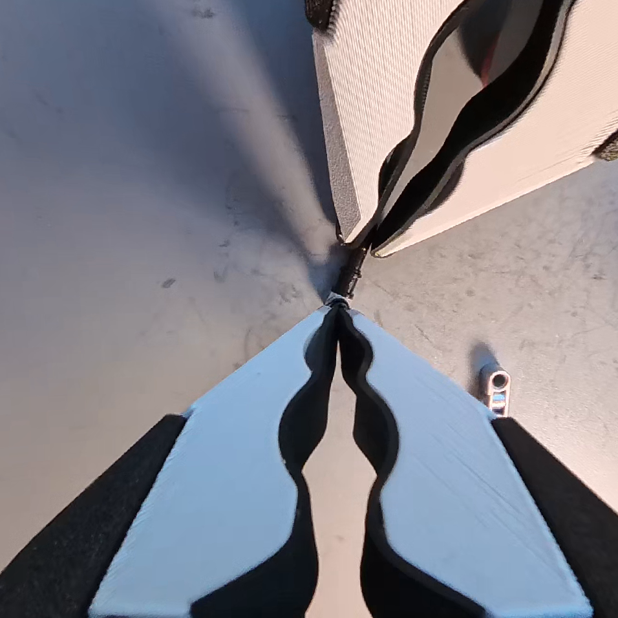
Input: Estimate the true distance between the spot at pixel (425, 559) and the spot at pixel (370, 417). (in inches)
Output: about 1.5 in
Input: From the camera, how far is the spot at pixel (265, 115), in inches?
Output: about 6.1 in
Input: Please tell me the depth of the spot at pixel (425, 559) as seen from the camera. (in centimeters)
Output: about 6.6 cm
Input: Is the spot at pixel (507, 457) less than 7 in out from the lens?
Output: yes
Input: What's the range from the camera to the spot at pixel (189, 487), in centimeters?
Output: about 8.0 cm
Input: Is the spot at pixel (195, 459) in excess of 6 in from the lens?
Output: no
